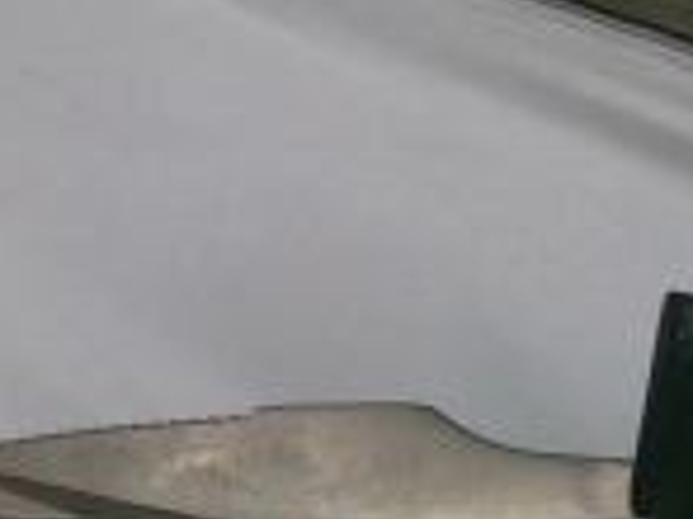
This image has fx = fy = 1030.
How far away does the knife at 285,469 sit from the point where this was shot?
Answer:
about 15 cm
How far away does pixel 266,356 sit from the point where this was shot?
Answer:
about 16 cm
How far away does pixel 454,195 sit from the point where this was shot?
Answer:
about 19 cm
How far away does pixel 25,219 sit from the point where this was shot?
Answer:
about 18 cm
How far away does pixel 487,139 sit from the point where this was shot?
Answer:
about 19 cm
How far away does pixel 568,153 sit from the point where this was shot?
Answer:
about 19 cm
